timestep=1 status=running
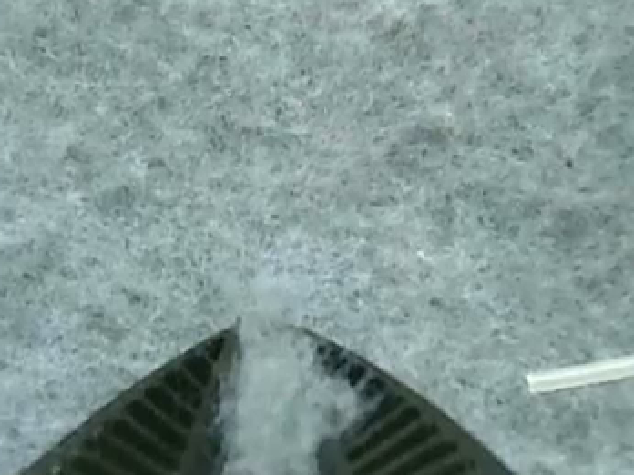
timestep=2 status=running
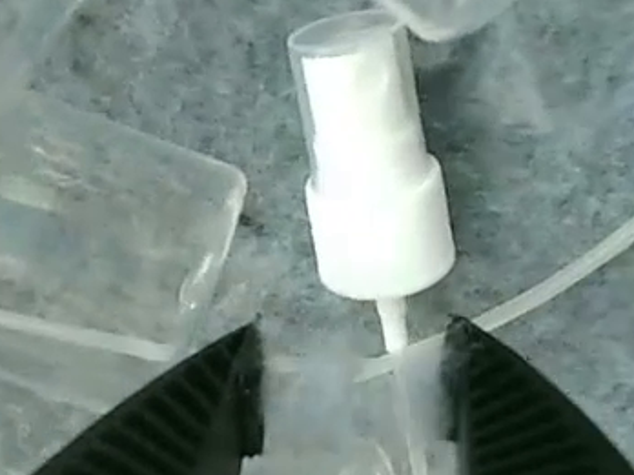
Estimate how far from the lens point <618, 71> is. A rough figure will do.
132 millimetres

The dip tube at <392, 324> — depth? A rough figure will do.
144 millimetres

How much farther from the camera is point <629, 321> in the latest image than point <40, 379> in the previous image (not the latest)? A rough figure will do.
21 millimetres

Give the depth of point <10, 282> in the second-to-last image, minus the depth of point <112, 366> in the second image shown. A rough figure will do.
-25 millimetres

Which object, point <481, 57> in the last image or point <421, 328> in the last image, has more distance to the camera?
Point <421, 328> in the last image

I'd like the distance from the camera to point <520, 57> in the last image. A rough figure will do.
131 millimetres

